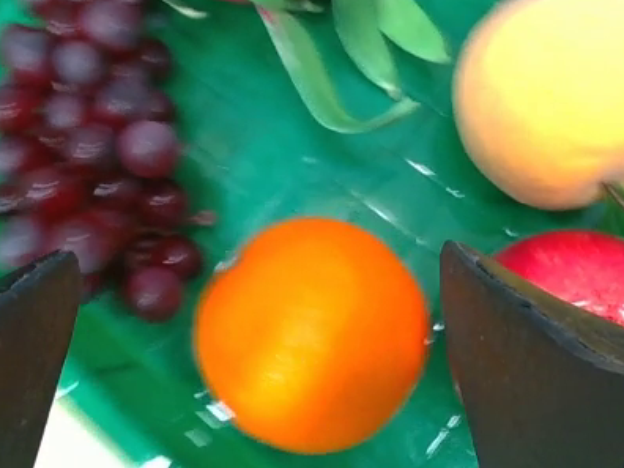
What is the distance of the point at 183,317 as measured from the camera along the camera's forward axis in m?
0.253

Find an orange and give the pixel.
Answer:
[312,333]

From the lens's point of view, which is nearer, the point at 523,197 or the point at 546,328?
the point at 546,328

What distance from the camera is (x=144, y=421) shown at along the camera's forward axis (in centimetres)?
20.2

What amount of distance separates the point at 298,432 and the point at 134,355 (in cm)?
7.8

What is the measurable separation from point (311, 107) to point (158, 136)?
0.057m

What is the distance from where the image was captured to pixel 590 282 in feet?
0.608

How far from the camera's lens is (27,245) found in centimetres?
19.6

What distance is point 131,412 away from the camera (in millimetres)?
201

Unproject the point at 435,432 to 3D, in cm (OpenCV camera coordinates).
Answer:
(4.7, 7.5, 24.5)

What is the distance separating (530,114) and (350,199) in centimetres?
8.8

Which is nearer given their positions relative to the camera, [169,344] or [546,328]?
[546,328]

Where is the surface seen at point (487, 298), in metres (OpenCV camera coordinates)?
(0.032, 0.012, 0.118)

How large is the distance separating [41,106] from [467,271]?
0.166 m

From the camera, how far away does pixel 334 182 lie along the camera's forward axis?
0.865 feet

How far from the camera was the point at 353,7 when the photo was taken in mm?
245

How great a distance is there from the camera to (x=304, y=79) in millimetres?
238

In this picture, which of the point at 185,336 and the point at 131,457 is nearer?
the point at 131,457

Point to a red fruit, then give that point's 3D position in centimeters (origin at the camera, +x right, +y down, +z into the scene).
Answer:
[607, 292], at (8.4, 1.6, 18.3)
